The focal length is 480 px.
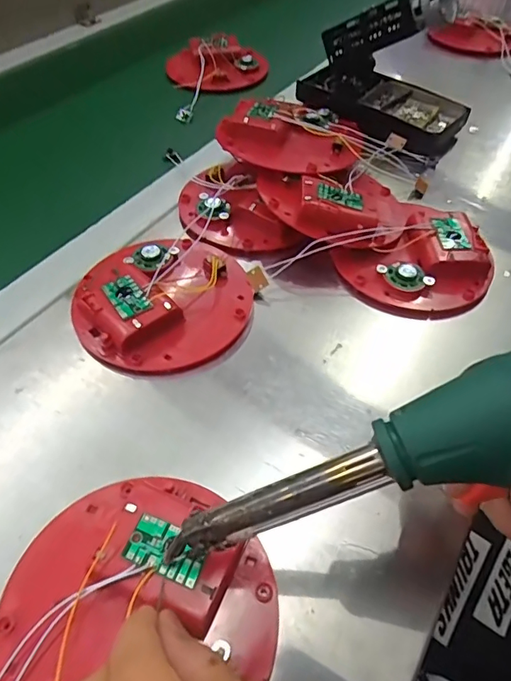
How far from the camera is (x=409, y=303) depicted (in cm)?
34.0

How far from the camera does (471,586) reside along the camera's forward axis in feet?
1.048

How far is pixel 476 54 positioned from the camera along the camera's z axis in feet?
2.090

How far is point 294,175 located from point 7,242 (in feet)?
1.236

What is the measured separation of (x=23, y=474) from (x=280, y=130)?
12.61 inches

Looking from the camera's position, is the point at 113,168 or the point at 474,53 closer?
the point at 113,168

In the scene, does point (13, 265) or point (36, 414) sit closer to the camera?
point (36, 414)

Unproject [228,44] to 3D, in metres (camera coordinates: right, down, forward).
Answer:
(-0.034, -0.373, 0.607)

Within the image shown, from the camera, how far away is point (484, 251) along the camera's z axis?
0.352 meters

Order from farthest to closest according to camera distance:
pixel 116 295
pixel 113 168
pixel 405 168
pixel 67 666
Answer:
pixel 113 168 > pixel 405 168 > pixel 116 295 > pixel 67 666

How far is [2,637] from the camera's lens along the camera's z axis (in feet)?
0.682

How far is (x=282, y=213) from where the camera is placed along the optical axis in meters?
0.359

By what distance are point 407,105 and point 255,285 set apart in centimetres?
29.9

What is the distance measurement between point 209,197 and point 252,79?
0.275 meters

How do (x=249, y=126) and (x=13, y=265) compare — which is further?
(x=13, y=265)

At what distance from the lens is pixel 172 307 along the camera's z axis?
1.022 ft

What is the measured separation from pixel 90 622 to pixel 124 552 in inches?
1.22

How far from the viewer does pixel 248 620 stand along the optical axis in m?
0.216

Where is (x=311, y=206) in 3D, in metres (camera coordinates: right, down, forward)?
(0.040, -0.097, 0.349)

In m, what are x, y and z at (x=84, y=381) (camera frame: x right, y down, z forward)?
(-0.106, 0.025, 0.298)

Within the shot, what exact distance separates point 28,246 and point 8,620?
460 mm

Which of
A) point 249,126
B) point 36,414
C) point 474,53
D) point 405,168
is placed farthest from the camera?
point 474,53

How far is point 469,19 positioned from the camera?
2.124ft
